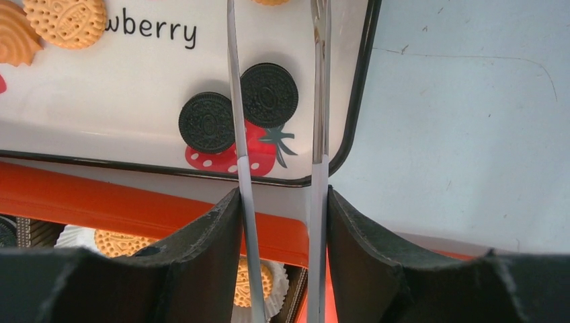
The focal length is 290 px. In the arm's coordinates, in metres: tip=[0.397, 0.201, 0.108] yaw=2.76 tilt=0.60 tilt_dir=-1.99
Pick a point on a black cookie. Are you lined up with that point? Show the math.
Black cookie: at (269, 93)
Going straight down, the gripper lands at: (282, 150)
Gap right in the picture ~ -0.009 m
Gap up in the picture ~ 0.045 m
Picture right, in the arm's axes = (cos(yaw), sin(yaw)) = (cos(2.76), sin(2.76)) = (-0.928, 0.372)
Picture up, in the arm's axes = (-sin(yaw), cos(yaw)) = (-0.372, -0.928)
Move = gap right * picture right + gap up * picture up = -0.009 * (-0.928, 0.372) + 0.045 * (-0.372, -0.928) = (-0.008, -0.045) m
New position = tip + move = (0.397, 0.201) + (-0.008, -0.045) = (0.389, 0.156) m
Length of the move = sqrt((-0.008)**2 + (-0.045)**2) = 0.046 m
Lined up (within 0.02 m)? 0.046 >= 0.02, so no
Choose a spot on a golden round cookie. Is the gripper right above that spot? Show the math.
Golden round cookie: at (66, 20)
Going straight down, the gripper lands at: (282, 150)
Gap right in the picture ~ -0.143 m
Gap up in the picture ~ 0.093 m
Picture right, in the arm's axes = (cos(yaw), sin(yaw)) = (cos(2.76), sin(2.76)) = (-0.928, 0.372)
Picture up, in the arm's axes = (-sin(yaw), cos(yaw)) = (-0.372, -0.928)
Move = gap right * picture right + gap up * picture up = -0.143 * (-0.928, 0.372) + 0.093 * (-0.372, -0.928) = (0.098, -0.140) m
New position = tip + move = (0.397, 0.201) + (0.098, -0.140) = (0.495, 0.061) m
Length of the move = sqrt(0.098**2 + (-0.140)**2) = 0.171 m
Lined up (within 0.02 m)? 0.171 >= 0.02, so no
